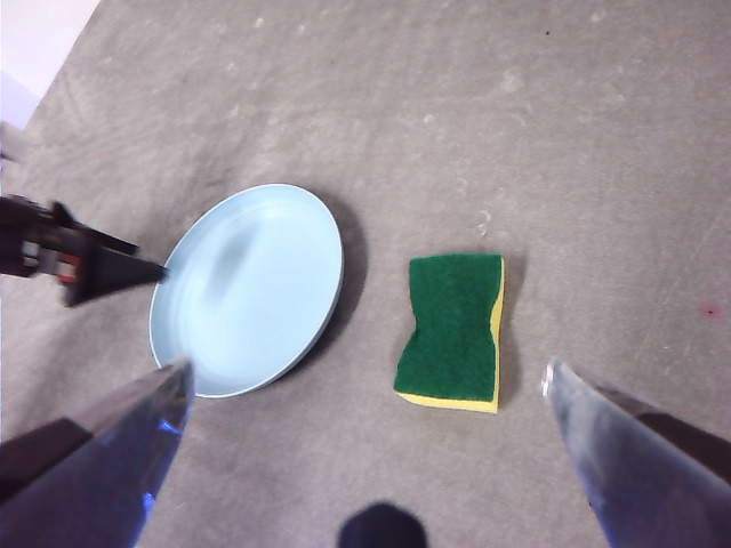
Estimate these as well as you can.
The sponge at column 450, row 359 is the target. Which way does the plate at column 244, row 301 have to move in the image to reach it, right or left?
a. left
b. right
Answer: b. right
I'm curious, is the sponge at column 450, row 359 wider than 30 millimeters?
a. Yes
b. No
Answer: a. Yes
